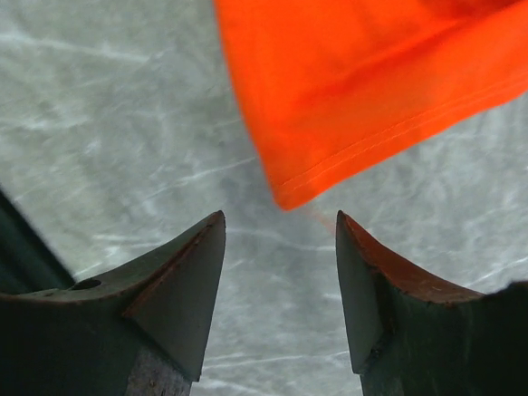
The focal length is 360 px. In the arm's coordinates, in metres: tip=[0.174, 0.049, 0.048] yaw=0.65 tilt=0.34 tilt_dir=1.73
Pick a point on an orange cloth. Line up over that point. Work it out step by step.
Orange cloth: at (358, 58)
Spot straight below the gripper: (269, 170)
Offset right in the image: about 0.041 m
Offset up in the image: about 0.056 m
Image right, in the arm's axes = (cos(yaw), sin(yaw)) = (cos(0.65), sin(0.65)) = (0.796, 0.605)
Image up, in the arm's axes = (-sin(yaw), cos(yaw)) = (-0.605, 0.796)
Move = offset right * image right + offset up * image up = 0.041 * (0.796, 0.605) + 0.056 * (-0.605, 0.796) = (-0.001, 0.069) m
Target = tip + move = (0.174, 0.049) + (-0.001, 0.069) = (0.173, 0.118) m
Distance to move = sqrt((-0.001)^2 + 0.069^2) = 0.069 m
Already lined up (within 0.02 m)? 0.069 >= 0.02, so no
